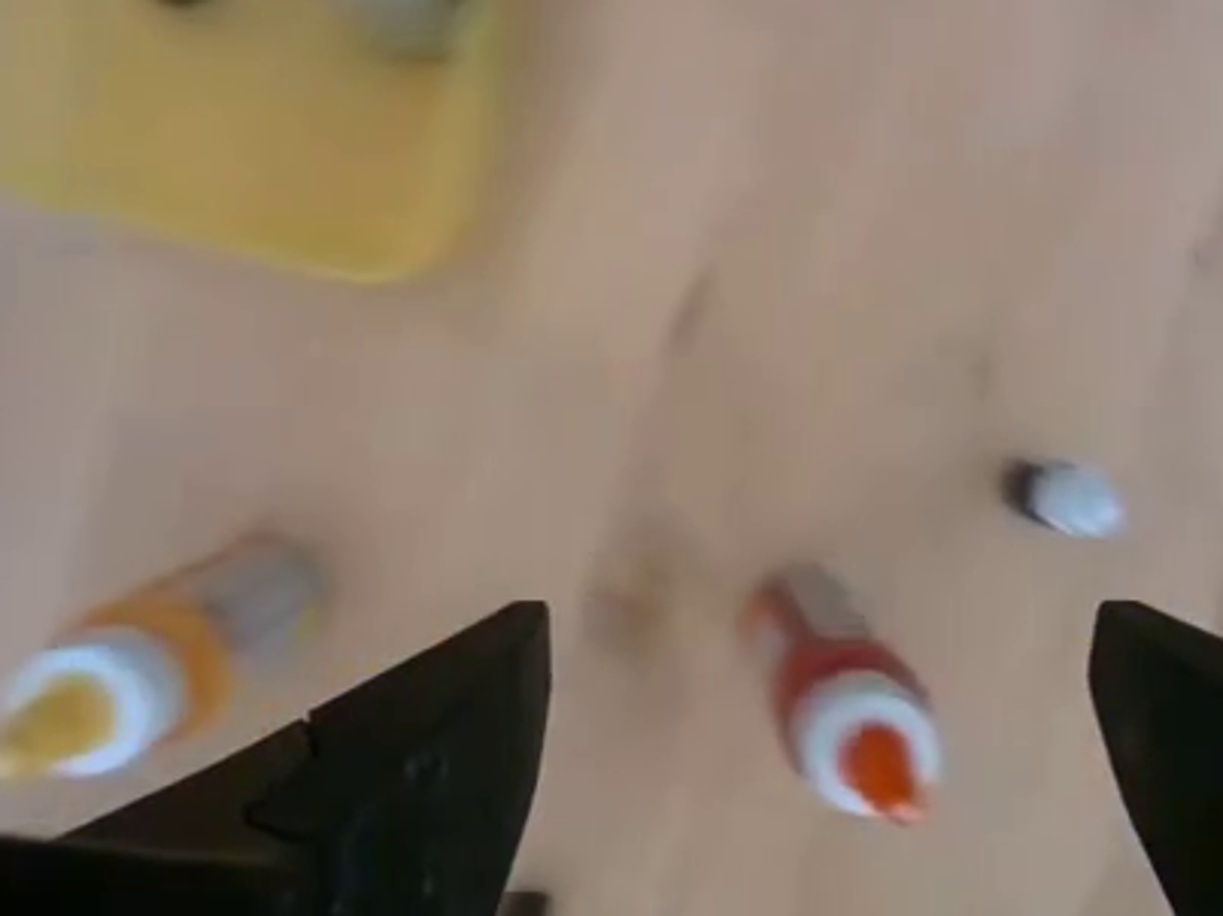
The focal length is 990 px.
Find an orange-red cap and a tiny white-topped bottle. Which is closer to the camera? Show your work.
Orange-red cap: pixel (881, 768), depth ≈ 20.2 cm
Tiny white-topped bottle: pixel (1066, 492), depth ≈ 29.1 cm
Compare the depths: 20.2 < 29.1
Closer to the camera: orange-red cap
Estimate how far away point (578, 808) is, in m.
0.301
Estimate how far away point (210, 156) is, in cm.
26.7
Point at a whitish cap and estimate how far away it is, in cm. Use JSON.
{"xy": [132, 677], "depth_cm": 19.4}
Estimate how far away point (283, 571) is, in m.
0.276
